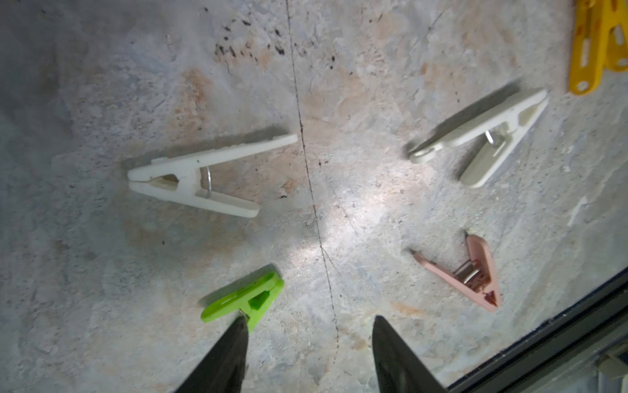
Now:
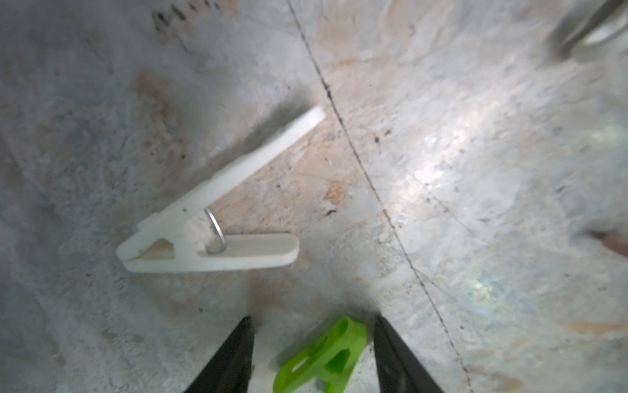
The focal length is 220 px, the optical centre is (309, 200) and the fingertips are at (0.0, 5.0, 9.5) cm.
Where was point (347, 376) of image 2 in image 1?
[262, 312]
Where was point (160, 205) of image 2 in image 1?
[169, 153]
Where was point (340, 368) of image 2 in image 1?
[258, 306]
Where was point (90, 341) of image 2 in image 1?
[35, 248]
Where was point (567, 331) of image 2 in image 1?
[394, 309]
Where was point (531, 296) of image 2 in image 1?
[379, 282]
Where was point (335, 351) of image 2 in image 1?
[259, 290]
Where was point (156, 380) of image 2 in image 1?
[88, 301]
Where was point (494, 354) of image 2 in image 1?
[355, 319]
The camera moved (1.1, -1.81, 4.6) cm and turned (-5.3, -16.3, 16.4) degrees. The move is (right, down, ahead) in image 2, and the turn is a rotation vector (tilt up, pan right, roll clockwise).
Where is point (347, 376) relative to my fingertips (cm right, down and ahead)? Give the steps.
Match in image 1: (262, 312)
Lens distortion: small
Without the rotation = (262, 312) rotated by (5.3, 16.3, -16.4) degrees = (354, 287)
Disparity in y = 287 - 376 = -89 px
Pixels from centre = 287 - 200 = 87 px
Depth = (focal length · move down - pixels from centre · move ahead) / disparity = (220 · (-1.81) - 87 · 4.6) / (-89) = (-398.2 - 400.2) / (-89) = -798.4 / (-89) = 9.0 cm
Right of the camera ≈ 1.5 cm
Down from the camera ≈ 6.7 cm
Offset = (right, down, depth) - fingertips = (1.5, 6.7, 9.0) - (0.0, 5.0, 9.5) = (1.5, 1.7, -0.5) cm
If I closed now, would that point be between the fingertips? maybe
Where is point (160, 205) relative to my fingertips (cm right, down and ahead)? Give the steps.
Match in image 1: (169, 153)
Lens distortion: small
Without the rotation = (169, 153) rotated by (5.3, 16.3, -16.4) degrees = (234, 168)
Disparity in x = 234 - 160 = 74 px
Pixels from centre = 234 - 309 = -75 px
Depth = (focal length · move right - pixels from centre · move ahead) / disparity = (220 · 1.1 - (-75) · 4.6) / 74 = (242 - (-345)) / 74 = 587 / 74 = 7.9 cm
Right of the camera = (x - centre x) · depth / focal length = (160 - 309) · 7.9 / 220 = -5.4 cm
Down from the camera = (y - centre y) · depth / focal length = (205 - 200) · 7.9 / 220 = 0.2 cm
Offset = (right, down, depth) - fingertips = (-5.4, 0.2, 7.9) - (0.0, 5.0, 9.5) = (-5.4, -4.8, -1.6) cm
If I closed now, would that point be between the fingertips? no
